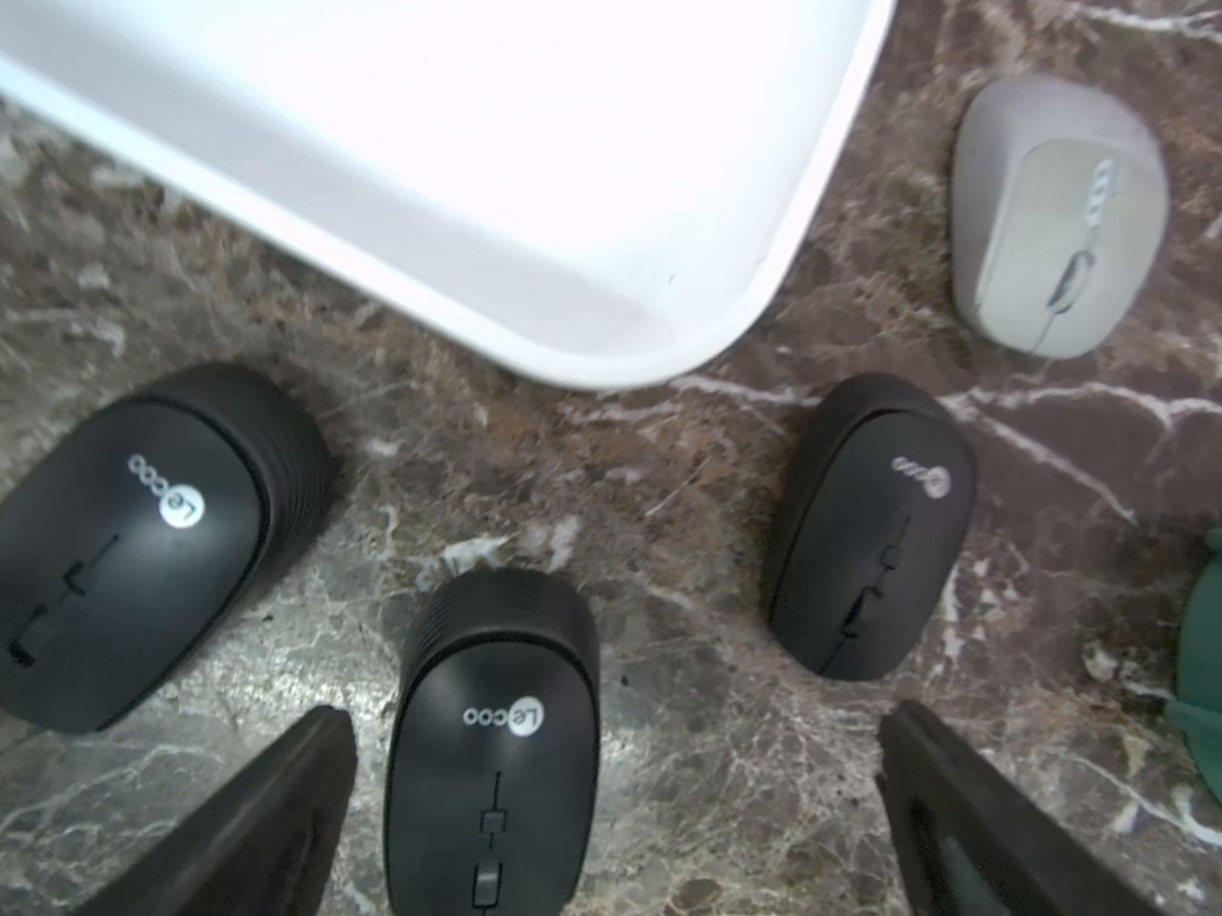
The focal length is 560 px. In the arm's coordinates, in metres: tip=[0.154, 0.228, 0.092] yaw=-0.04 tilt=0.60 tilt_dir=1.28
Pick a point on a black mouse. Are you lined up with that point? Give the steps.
Black mouse: at (497, 739)
Spot straight below the gripper: (574, 641)
Offset right in the picture ≈ -0.020 m
Offset up in the picture ≈ -0.022 m
Picture right, in the arm's axes = (cos(yaw), sin(yaw)) = (cos(-0.04), sin(-0.04)) = (0.999, -0.040)
Picture up, in the arm's axes = (-sin(yaw), cos(yaw)) = (0.040, 0.999)
Move = offset right × picture right + offset up × picture up = -0.020 × (0.999, -0.040) + (-0.022) × (0.040, 0.999) = (-0.021, -0.021) m
Target = tip + move = (0.154, 0.228) + (-0.021, -0.021) = (0.133, 0.207) m
Length of the move = √((-0.021)² + (-0.021)²) = 0.030 m
Lined up (within 0.02 m)? 0.030 ≥ 0.02, so no
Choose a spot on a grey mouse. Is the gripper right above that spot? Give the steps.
Grey mouse: at (1056, 213)
Spot straight below the gripper: (574, 641)
Offset right in the picture ≈ 0.163 m
Offset up in the picture ≈ 0.128 m
Picture right, in the arm's axes = (cos(yaw), sin(yaw)) = (cos(-0.04), sin(-0.04)) = (0.999, -0.040)
Picture up, in the arm's axes = (-sin(yaw), cos(yaw)) = (0.040, 0.999)
Move = offset right × picture right + offset up × picture up = 0.163 × (0.999, -0.040) + 0.128 × (0.040, 0.999) = (0.168, 0.121) m
Target = tip + move = (0.154, 0.228) + (0.168, 0.121) = (0.322, 0.349) m
Length of the move = √(0.168² + 0.121²) = 0.207 m
Lined up (within 0.02 m)? 0.207 ≥ 0.02, so no
